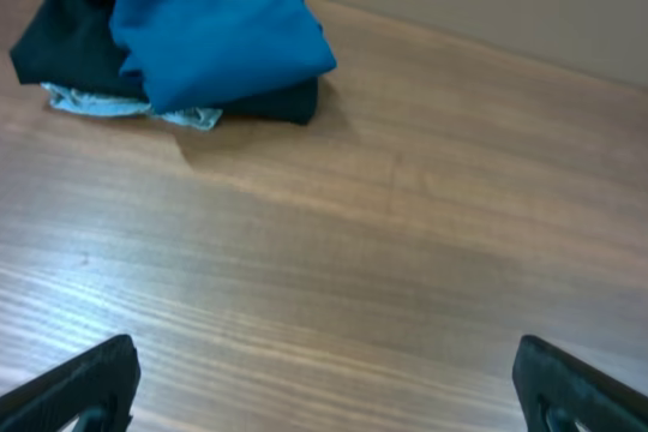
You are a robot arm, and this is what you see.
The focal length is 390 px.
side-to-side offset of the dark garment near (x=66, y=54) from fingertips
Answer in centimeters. 24.5 left
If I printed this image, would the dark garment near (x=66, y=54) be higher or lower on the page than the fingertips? higher
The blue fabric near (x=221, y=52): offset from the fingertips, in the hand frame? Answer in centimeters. 9.7 left, then 5.2 up, then 30.4 forward
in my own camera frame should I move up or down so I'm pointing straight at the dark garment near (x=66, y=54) up
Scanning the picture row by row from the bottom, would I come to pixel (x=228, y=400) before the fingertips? yes
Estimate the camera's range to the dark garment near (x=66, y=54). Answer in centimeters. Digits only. 35.9
